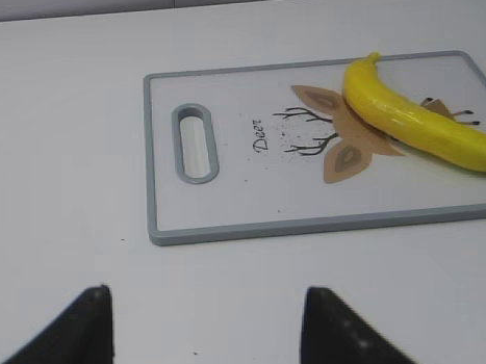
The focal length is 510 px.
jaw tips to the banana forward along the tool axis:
0.344 m
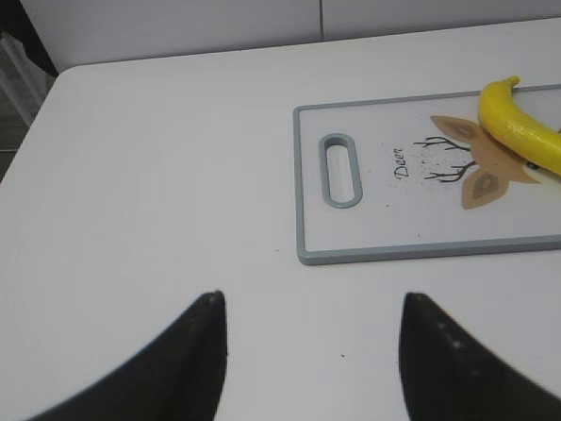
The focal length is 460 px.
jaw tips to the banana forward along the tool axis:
0.340 m
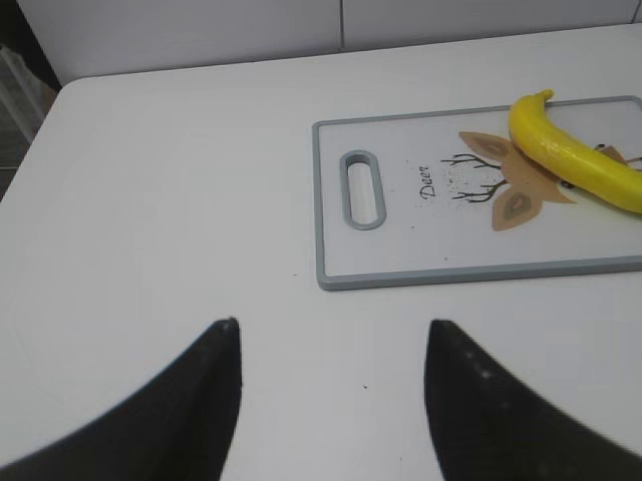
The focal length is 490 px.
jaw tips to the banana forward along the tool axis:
0.340 m
